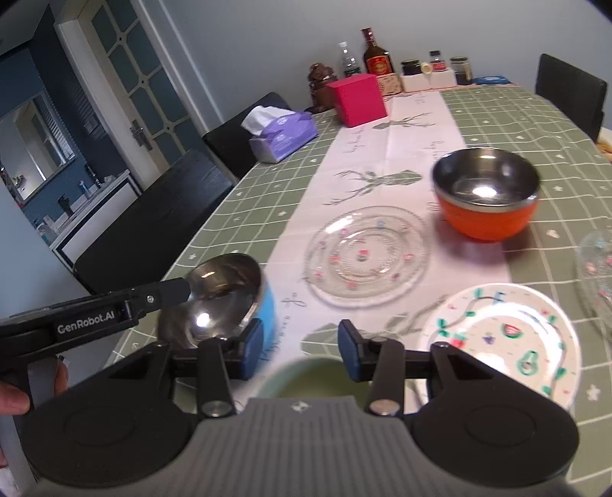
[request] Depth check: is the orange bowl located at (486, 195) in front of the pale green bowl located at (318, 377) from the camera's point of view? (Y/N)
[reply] N.
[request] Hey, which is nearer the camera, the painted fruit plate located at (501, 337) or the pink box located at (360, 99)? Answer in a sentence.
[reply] Checking the painted fruit plate located at (501, 337) against the pink box located at (360, 99), the one with less depth is the painted fruit plate.
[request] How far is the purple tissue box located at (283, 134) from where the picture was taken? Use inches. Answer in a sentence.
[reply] Looking through the camera, the purple tissue box located at (283, 134) is about 26 in away.
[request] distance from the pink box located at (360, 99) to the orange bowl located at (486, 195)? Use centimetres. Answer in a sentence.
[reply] The 3D distance between the pink box located at (360, 99) and the orange bowl located at (486, 195) comes to 50 cm.
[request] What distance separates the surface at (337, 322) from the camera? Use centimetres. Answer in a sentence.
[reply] The camera sees the surface at (337, 322) at a depth of 28 cm.
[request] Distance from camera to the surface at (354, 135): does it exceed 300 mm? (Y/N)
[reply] Y.
